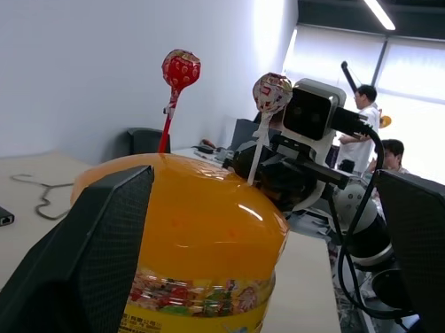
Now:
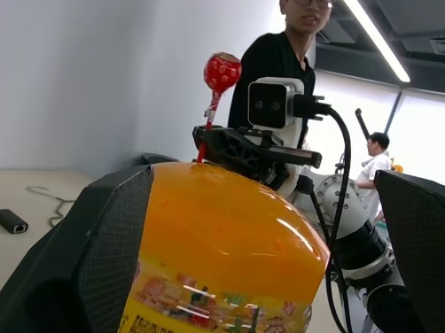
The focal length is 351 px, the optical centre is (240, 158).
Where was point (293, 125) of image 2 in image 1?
moved
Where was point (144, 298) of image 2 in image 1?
hidden
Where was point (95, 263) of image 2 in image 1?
on the gripper
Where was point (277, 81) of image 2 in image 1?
moved
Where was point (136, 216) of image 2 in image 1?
on the gripper
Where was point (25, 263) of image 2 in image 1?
on the gripper
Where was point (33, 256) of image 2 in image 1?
on the gripper
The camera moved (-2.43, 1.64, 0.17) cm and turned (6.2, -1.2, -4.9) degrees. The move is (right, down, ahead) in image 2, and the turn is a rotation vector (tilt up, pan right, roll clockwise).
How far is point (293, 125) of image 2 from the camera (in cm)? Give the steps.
Same point in image 1: it moved, so can't triangulate
Estimated depth ≈ 30.8 cm
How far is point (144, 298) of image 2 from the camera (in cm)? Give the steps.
Same point in image 1: hidden, so can't triangulate
Estimated depth ≈ 15.0 cm
